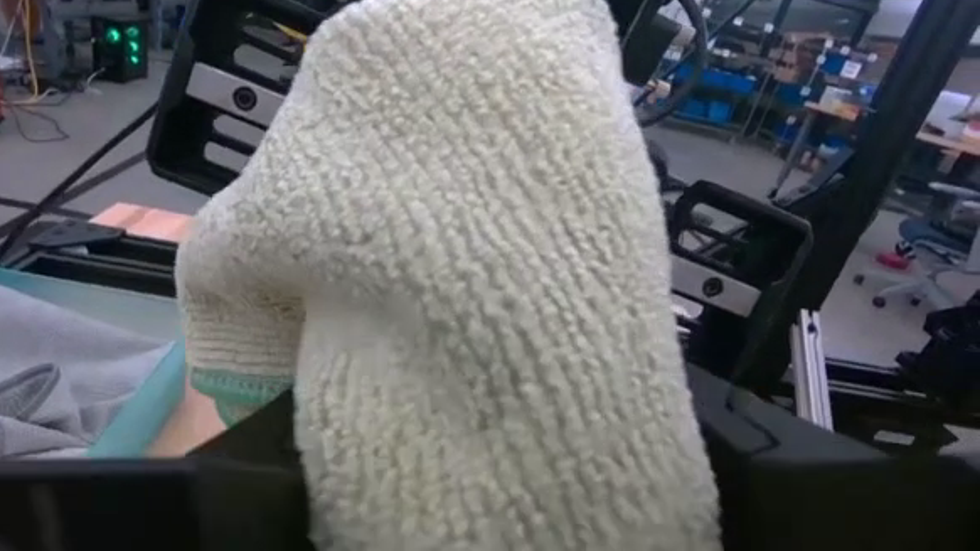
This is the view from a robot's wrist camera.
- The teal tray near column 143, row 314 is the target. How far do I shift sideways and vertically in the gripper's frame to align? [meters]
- 0.226 meters left and 0.118 meters down.
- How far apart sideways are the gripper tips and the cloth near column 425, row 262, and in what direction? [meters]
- 0.012 meters left.
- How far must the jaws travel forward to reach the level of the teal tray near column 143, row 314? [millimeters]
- Around 250 millimeters.
